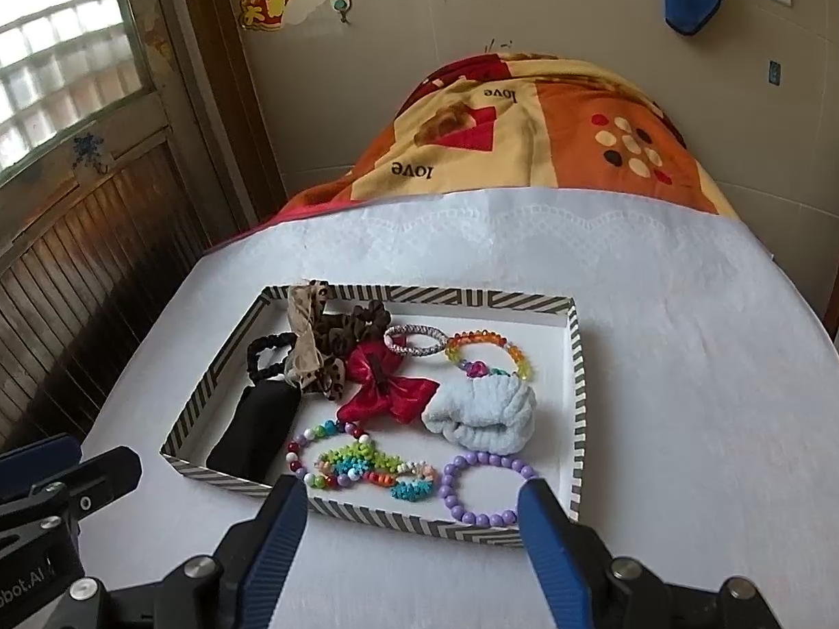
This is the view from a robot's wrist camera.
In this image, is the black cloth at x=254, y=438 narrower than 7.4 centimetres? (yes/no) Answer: yes
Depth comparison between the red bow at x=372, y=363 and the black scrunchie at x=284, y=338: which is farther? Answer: the black scrunchie
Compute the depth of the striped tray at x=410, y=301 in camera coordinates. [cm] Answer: 41.9 centimetres
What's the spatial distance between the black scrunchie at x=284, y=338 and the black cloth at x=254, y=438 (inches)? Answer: 5.6 inches
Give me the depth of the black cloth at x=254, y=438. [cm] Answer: 31.1 centimetres
